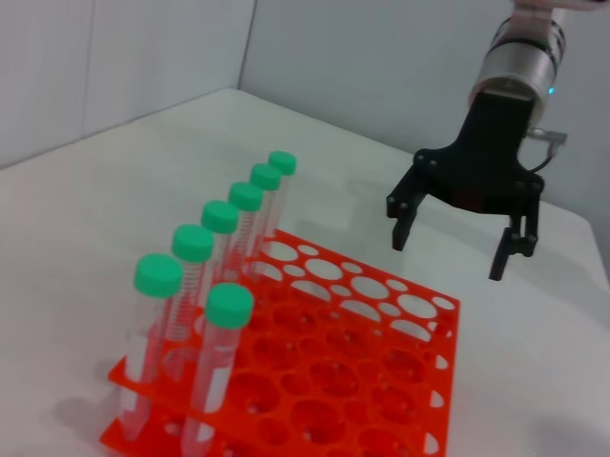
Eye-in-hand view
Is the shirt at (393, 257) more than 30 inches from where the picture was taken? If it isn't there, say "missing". missing
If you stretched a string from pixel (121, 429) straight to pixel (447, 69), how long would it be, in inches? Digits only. 27.5
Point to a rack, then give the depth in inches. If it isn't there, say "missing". (455, 328), 15.7 inches
